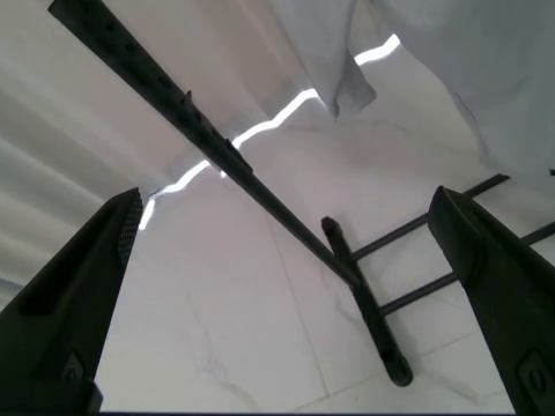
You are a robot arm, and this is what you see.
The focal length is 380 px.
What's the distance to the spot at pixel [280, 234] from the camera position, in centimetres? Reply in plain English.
Roughly 97.9cm from the viewpoint.
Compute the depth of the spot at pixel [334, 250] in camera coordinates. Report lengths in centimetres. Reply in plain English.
Estimated at 84.7cm.
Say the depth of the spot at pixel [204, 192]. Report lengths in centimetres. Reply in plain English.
It's 122.1cm away.
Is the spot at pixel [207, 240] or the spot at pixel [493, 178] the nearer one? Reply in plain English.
The spot at pixel [493, 178] is nearer.
